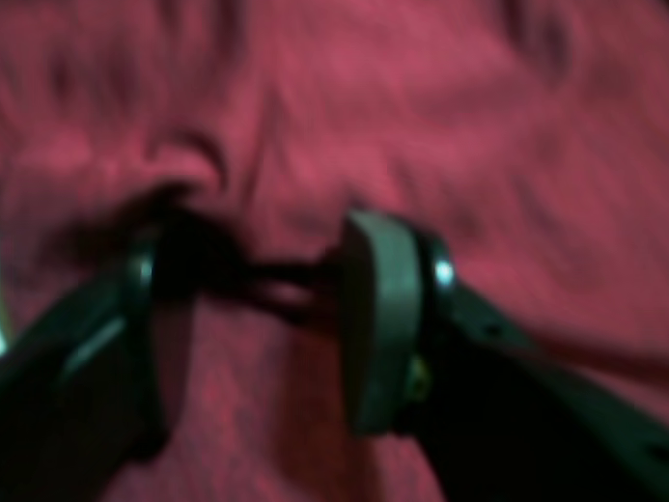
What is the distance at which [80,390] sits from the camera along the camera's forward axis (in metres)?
0.07

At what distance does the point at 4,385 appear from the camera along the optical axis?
0.206 ft

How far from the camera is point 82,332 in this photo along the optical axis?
0.08 meters

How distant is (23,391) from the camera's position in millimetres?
63

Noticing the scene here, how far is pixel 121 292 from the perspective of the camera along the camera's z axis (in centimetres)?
8.7

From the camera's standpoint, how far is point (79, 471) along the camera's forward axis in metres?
0.07

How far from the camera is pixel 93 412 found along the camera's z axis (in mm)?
77

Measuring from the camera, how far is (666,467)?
0.06m

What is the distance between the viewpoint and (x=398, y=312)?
0.09 meters
